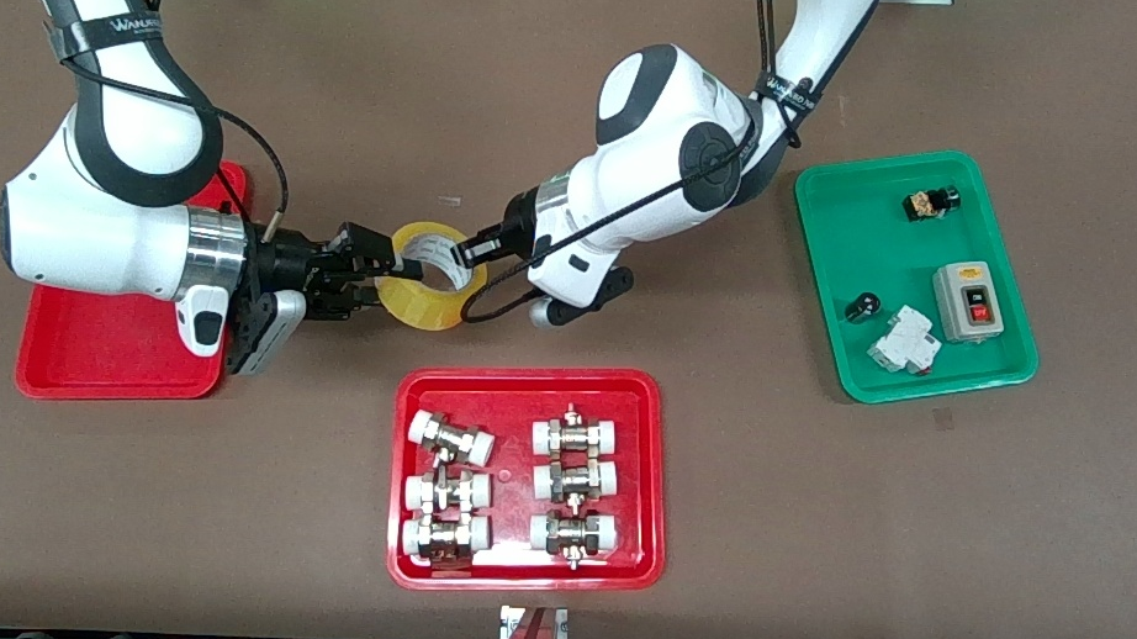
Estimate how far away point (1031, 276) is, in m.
1.10
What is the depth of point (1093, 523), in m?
1.01
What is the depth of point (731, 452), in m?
1.03
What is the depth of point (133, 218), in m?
0.66
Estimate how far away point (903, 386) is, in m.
1.05
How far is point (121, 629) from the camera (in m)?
0.96
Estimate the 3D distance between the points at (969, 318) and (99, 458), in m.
1.13
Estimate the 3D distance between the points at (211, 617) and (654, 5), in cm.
104.2
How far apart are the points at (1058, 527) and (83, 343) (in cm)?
128.3
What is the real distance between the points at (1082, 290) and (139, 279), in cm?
115.5
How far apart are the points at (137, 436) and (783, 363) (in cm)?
85.1
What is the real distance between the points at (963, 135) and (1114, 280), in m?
0.28
